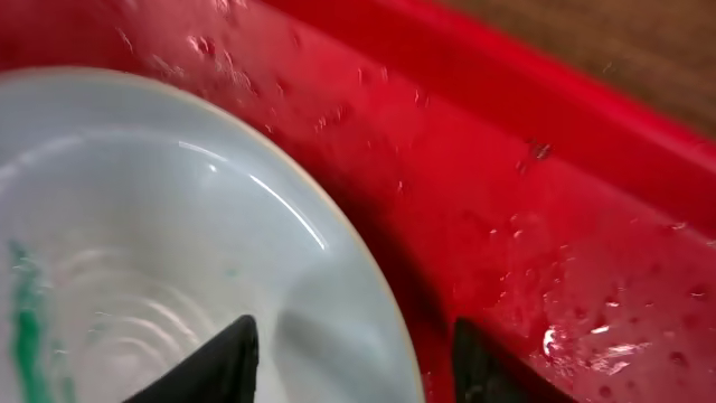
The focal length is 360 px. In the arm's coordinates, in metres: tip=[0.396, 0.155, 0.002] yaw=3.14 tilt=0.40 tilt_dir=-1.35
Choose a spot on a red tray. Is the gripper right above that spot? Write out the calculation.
Red tray: at (523, 191)
Where the gripper would land: (354, 330)
Gap right in the picture ~ 0.045 m
Gap up in the picture ~ 0.037 m
Picture right, in the arm's axes = (cos(yaw), sin(yaw)) = (cos(3.14), sin(3.14)) = (-1.000, 0.002)
Picture up, in the arm's axes = (-sin(yaw), cos(yaw)) = (-0.002, -1.000)
Move = gap right * picture right + gap up * picture up = 0.045 * (-1.000, 0.002) + 0.037 * (-0.002, -1.000) = (-0.045, -0.037) m
Goal = tip + move = (0.396, 0.155) + (-0.045, -0.037) = (0.351, 0.118) m
Length of the move = sqrt((-0.045)**2 + (-0.037)**2) = 0.058 m
Lined up (within 0.02 m)? 0.058 >= 0.02, so no
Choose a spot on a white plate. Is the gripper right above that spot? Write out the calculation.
White plate: at (180, 231)
Where the gripper would land: (354, 330)
Gap right in the picture ~ -0.050 m
Gap up in the picture ~ 0.025 m
Picture right, in the arm's axes = (cos(yaw), sin(yaw)) = (cos(3.14), sin(3.14)) = (-1.000, 0.002)
Picture up, in the arm's axes = (-sin(yaw), cos(yaw)) = (-0.002, -1.000)
Move = gap right * picture right + gap up * picture up = -0.050 * (-1.000, 0.002) + 0.025 * (-0.002, -1.000) = (0.050, -0.025) m
Goal = tip + move = (0.396, 0.155) + (0.050, -0.025) = (0.446, 0.130) m
Length of the move = sqrt(0.050**2 + (-0.025)**2) = 0.056 m
Lined up (within 0.02 m)? 0.056 >= 0.02, so no
